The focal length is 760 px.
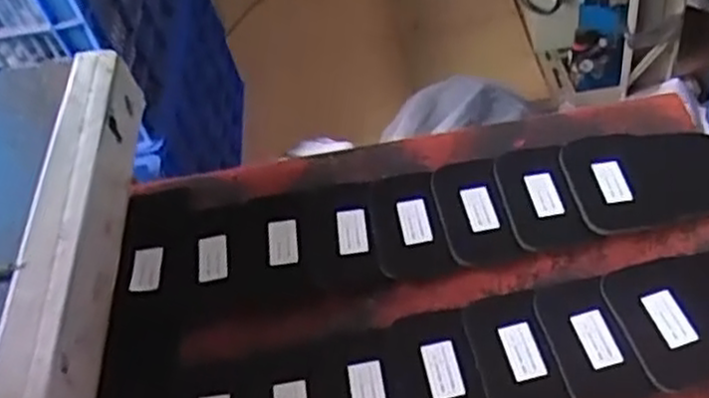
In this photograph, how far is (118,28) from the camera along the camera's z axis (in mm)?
1214

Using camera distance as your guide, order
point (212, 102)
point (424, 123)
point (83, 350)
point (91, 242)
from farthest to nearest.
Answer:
point (212, 102)
point (424, 123)
point (91, 242)
point (83, 350)

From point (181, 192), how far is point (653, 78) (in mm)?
1289

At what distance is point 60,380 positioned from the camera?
41.2cm

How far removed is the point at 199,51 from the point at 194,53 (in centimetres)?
3.4

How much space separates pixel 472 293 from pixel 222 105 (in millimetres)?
1204

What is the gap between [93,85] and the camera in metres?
0.542

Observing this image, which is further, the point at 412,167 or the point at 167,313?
the point at 412,167

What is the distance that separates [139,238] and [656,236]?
15.29 inches

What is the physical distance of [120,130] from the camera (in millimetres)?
548

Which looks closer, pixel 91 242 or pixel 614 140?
pixel 91 242

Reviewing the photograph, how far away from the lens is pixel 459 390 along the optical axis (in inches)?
18.60

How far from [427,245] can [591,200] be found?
0.419 feet

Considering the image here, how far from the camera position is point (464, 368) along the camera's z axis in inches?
18.92

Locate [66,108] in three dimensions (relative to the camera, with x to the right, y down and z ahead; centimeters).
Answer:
(-18.5, -5.9, 53.1)

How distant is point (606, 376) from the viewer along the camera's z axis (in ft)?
1.506

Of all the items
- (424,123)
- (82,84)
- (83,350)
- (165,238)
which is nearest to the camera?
(83,350)

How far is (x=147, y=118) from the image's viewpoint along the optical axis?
134.1cm

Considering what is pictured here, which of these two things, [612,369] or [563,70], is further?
[563,70]

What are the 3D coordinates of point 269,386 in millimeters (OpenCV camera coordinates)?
(-53, 122, 505)

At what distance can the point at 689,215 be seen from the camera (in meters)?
0.534

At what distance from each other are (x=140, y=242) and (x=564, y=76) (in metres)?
1.256

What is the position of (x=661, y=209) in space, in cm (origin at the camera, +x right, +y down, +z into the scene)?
(23.0, 0.8, 54.0)
